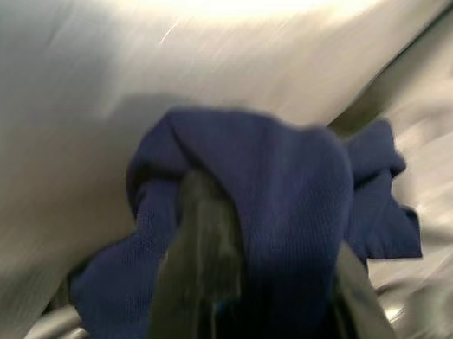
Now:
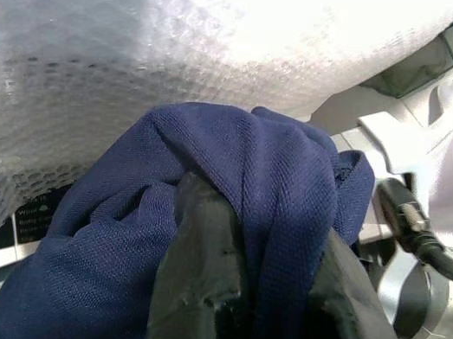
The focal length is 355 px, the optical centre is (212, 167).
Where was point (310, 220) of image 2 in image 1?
on the gripper
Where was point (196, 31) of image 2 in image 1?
hidden
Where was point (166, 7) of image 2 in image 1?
hidden
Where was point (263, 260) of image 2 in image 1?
on the gripper
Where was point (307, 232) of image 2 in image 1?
on the gripper
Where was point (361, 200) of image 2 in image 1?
on the gripper
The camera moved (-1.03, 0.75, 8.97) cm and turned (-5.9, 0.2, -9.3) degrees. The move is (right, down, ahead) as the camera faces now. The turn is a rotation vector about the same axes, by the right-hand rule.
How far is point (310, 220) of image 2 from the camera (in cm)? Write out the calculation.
Match in image 1: it moves with the camera, so can't triangulate
Estimated depth ≈ 6.4 cm
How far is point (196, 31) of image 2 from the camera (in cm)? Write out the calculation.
Match in image 1: hidden, so can't triangulate
Estimated depth ≈ 14.3 cm
